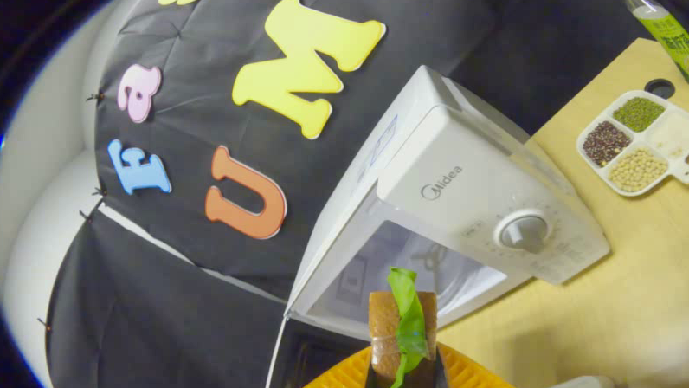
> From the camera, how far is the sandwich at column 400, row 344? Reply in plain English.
Approximately 0.106 m.
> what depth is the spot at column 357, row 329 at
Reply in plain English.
That's 0.379 m.
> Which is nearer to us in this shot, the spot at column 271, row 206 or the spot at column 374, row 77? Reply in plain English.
The closer one is the spot at column 374, row 77.
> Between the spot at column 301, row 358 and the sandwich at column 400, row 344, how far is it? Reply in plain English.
I'd say 0.309 m.
